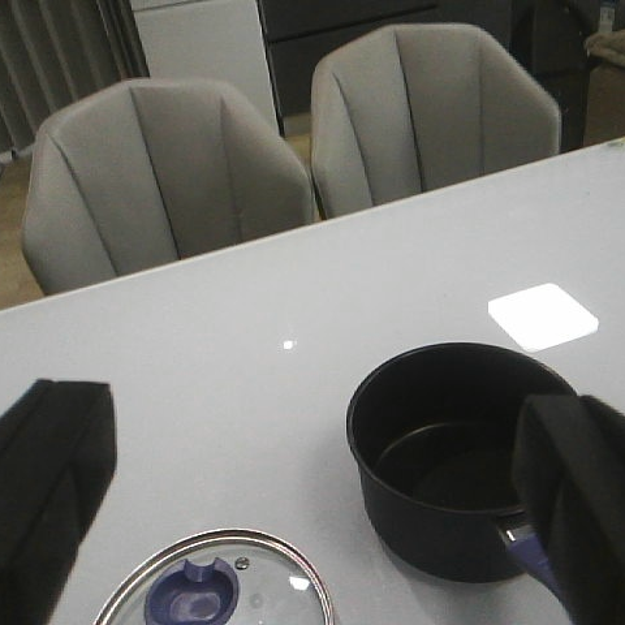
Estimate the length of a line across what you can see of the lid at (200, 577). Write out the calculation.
Physical size ≈ 14.8 cm
Edge pixels: (128, 577), (318, 577)
Apparent size = 318 − 128 = 190 px
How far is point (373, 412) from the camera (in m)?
0.519
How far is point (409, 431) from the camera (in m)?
0.559
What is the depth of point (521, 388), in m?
0.508
